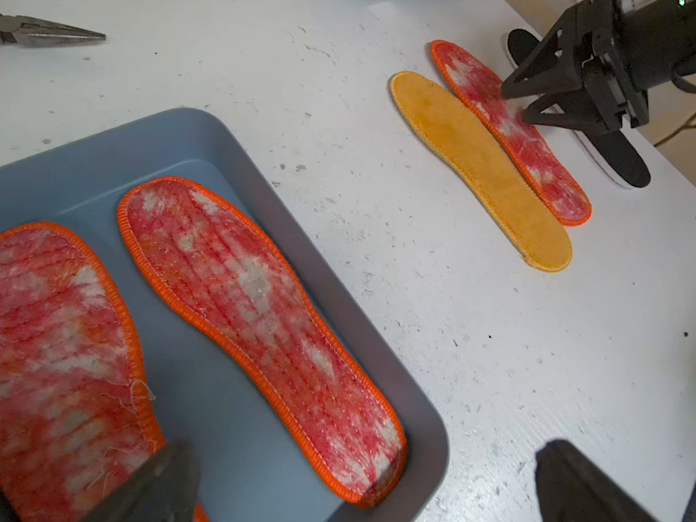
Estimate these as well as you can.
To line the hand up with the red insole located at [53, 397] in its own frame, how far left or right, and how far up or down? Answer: The alignment correction needed for the red insole located at [53, 397] in the end effector's frame is 15.4 centimetres to the left and 5.6 centimetres down.
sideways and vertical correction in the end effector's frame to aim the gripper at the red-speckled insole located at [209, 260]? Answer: It's 10.3 centimetres to the left and 2.8 centimetres down.
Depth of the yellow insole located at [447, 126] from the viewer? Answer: It's roughly 36.6 centimetres from the lens.
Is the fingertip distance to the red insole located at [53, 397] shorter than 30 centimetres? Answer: yes
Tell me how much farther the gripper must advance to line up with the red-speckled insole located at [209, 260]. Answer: The red-speckled insole located at [209, 260]: 14.7 centimetres.
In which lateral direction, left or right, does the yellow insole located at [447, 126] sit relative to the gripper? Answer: Going by the photo, right.
